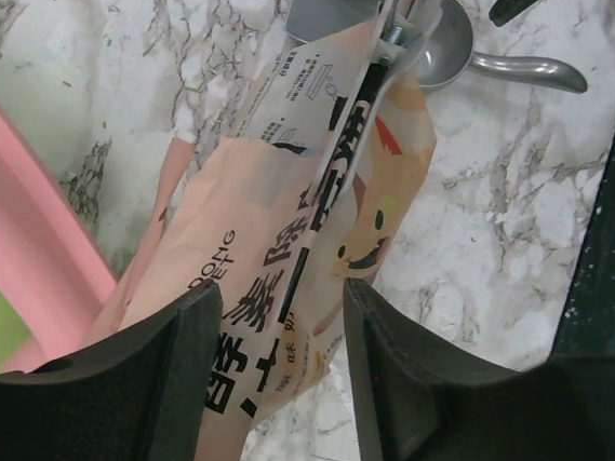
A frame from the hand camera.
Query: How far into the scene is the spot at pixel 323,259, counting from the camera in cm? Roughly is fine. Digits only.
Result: 19
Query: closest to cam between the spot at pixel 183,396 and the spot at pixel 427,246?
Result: spot at pixel 183,396
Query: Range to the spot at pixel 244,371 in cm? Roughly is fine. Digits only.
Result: 13
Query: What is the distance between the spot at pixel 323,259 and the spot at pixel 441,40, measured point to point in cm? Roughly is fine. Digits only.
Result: 24
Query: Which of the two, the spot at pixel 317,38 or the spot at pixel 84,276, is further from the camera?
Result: spot at pixel 317,38
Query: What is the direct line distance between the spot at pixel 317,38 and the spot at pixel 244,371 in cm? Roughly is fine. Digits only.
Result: 26
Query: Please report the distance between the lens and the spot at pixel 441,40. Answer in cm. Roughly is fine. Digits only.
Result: 33
